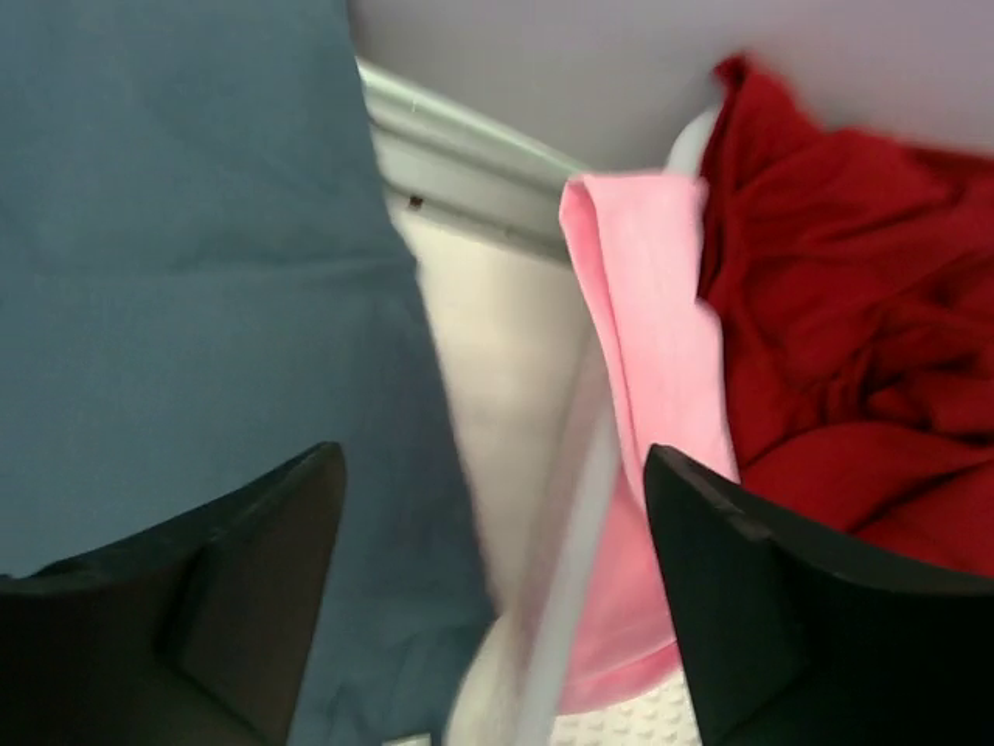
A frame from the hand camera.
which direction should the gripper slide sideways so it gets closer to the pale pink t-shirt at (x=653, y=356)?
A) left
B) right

B

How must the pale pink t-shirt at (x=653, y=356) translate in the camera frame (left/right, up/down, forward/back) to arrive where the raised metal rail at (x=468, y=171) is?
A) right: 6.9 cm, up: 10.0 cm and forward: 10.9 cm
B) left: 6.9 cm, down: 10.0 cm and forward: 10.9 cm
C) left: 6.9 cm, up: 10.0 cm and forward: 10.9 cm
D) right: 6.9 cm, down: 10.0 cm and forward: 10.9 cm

C

